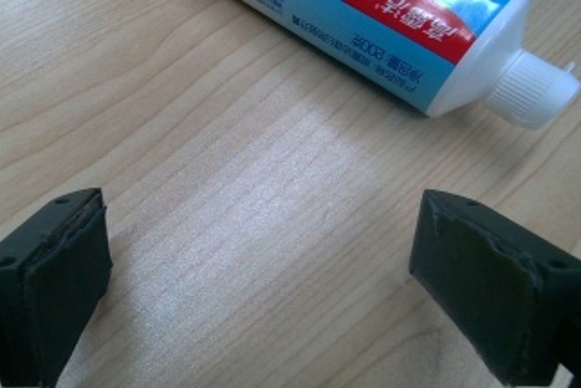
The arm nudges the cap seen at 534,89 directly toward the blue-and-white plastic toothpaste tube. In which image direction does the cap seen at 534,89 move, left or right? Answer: left
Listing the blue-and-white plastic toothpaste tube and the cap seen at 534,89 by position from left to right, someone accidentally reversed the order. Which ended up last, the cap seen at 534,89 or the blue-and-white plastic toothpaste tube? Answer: the blue-and-white plastic toothpaste tube
